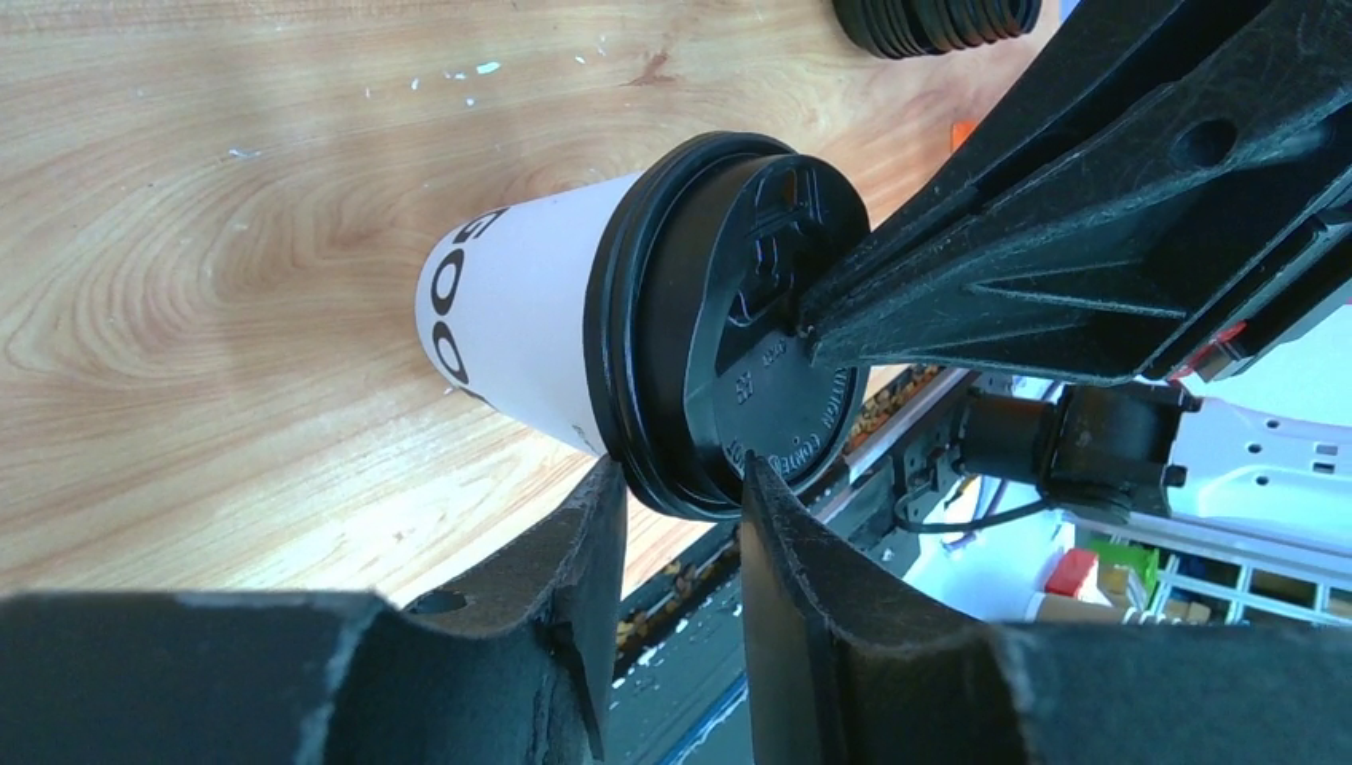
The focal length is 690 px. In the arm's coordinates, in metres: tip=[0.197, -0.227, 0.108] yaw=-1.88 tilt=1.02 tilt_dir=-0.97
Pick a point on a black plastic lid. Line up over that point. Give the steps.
Black plastic lid: pixel (738, 219)
Spot straight below the gripper: (448, 404)
Gap right in the picture ≈ -0.001 m
Gap up in the picture ≈ 0.052 m
Picture right, in the arm's axes = (cos(yaw), sin(yaw)) = (cos(-1.88), sin(-1.88)) = (-0.304, -0.953)
Picture up, in the arm's axes = (-sin(yaw), cos(yaw)) = (0.953, -0.304)
Move = gap right × picture right + gap up × picture up = -0.001 × (-0.304, -0.953) + 0.052 × (0.953, -0.304) = (0.050, -0.015) m
New position = tip + move = (0.197, -0.227) + (0.050, -0.015) = (0.247, -0.242) m
Distance to move = √(0.050² + (-0.015)²) = 0.052 m
Already lined up (within 0.02 m)? 0.052 ≥ 0.02, so no
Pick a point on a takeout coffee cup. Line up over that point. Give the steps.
Takeout coffee cup: pixel (608, 294)
Spot straight below the gripper: (448, 404)
Gap right in the picture ≈ -0.022 m (measured in the arm's xy plane; from this camera angle, the point appears right of the landing spot)
Gap up in the picture ≈ 0.038 m
Picture right, in the arm's axes = (cos(yaw), sin(yaw)) = (cos(-1.88), sin(-1.88)) = (-0.304, -0.953)
Picture up, in the arm's axes = (-sin(yaw), cos(yaw)) = (0.953, -0.304)
Move = gap right × picture right + gap up × picture up = -0.022 × (-0.304, -0.953) + 0.038 × (0.953, -0.304) = (0.043, 0.009) m
New position = tip + move = (0.197, -0.227) + (0.043, 0.009) = (0.240, -0.218) m
Distance to move = √(0.043² + 0.009²) = 0.044 m
Already lined up (within 0.02 m)? 0.044 ≥ 0.02, so no
